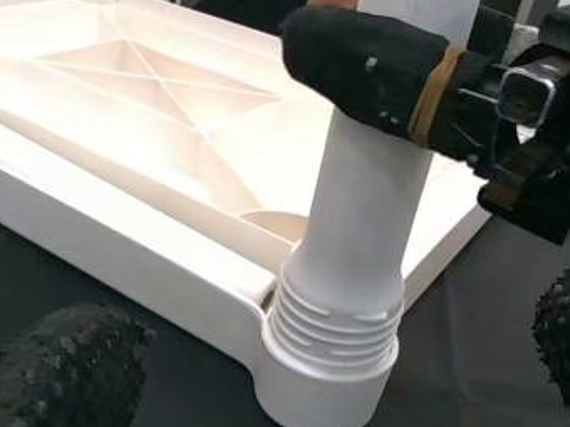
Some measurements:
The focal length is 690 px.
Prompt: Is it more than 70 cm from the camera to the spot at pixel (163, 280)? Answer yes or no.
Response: No.

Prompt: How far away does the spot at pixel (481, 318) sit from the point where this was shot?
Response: 36.3 cm.

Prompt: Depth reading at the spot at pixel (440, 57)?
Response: 18.4 cm.

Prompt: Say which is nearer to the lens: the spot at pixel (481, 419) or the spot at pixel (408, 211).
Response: The spot at pixel (408, 211).

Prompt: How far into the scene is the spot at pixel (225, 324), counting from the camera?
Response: 28.8 cm.

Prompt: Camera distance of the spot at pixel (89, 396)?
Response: 8.0 cm.

